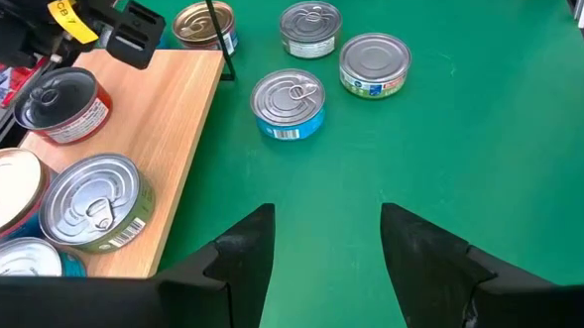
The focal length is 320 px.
**Question:** The spot at pixel (99, 141) is how far from the camera? Answer in a sentence.
**Answer:** The depth is 0.347 meters.

**Question:** I need to know if the spot at pixel (434, 230) is closer than 0.1 meters to the camera. Return a boolean.
**Answer:** True

**Question:** Compare the depth of the spot at pixel (169, 151) and the spot at pixel (5, 12). Which is farther? Tell me briefly.
**Answer:** The spot at pixel (169, 151), I'd say.

**Question:** Can you tell how far the spot at pixel (435, 152) is from the camera? Answer in a sentence.
**Answer:** Its depth is about 0.349 meters.

